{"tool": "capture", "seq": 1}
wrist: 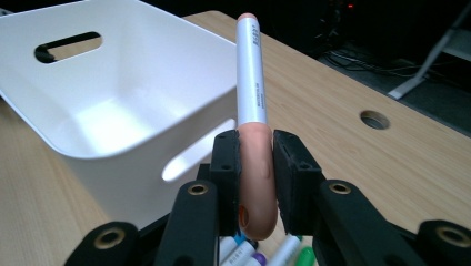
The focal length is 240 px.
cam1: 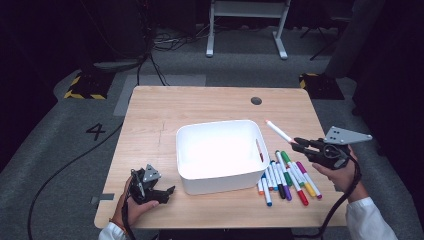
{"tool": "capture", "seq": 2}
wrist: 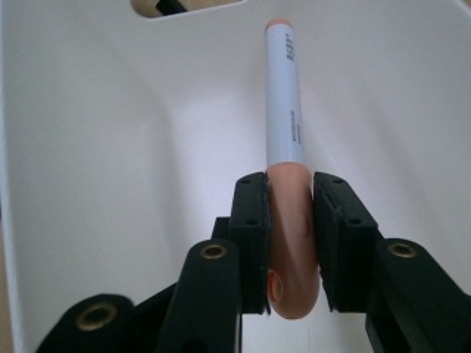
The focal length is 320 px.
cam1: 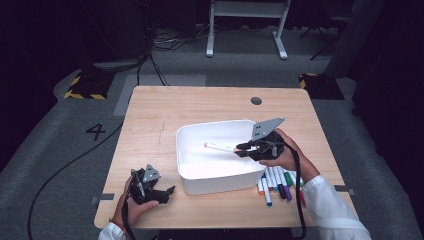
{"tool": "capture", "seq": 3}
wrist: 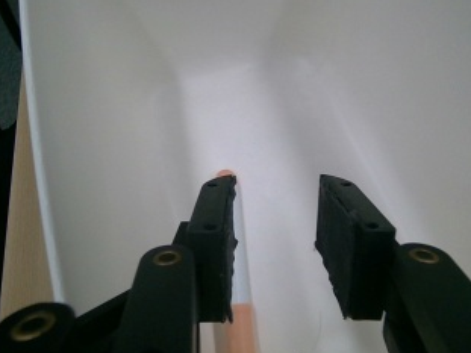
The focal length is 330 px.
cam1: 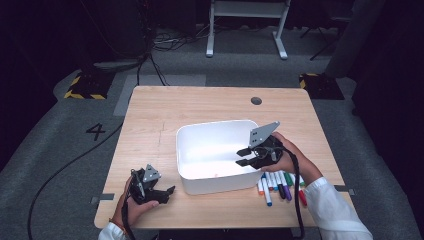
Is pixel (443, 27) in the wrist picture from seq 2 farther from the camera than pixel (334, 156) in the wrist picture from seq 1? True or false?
false
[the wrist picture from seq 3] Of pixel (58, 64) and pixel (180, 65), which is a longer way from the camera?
pixel (180, 65)
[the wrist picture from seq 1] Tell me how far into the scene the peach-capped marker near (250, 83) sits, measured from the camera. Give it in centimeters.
10.9
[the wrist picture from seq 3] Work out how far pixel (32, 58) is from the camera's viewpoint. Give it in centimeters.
10.1
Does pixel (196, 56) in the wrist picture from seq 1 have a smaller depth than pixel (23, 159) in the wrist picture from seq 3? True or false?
false
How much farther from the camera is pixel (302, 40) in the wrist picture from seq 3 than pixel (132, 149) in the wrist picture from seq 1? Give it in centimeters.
12.2
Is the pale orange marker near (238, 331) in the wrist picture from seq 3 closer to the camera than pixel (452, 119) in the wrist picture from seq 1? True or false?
true
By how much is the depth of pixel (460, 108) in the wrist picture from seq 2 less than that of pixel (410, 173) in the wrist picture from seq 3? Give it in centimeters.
7.1
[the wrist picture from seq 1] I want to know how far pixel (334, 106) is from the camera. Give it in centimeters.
42.2
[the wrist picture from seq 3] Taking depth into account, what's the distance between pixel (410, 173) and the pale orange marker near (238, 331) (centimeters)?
15.0
